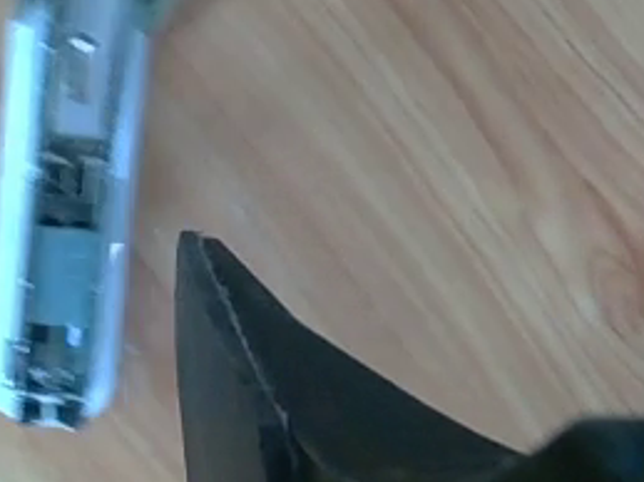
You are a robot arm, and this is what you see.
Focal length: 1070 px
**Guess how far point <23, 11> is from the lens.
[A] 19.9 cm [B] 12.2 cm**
A

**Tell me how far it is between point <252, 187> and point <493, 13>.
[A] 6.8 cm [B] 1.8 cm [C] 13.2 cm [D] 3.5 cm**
A

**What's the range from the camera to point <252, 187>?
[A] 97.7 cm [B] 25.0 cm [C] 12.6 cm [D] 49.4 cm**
B

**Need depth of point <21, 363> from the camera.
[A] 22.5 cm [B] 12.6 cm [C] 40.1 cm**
A

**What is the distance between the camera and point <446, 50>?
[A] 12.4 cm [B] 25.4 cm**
B

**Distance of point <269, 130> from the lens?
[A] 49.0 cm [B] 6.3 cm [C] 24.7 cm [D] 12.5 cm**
C

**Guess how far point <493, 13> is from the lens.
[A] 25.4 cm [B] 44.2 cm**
A

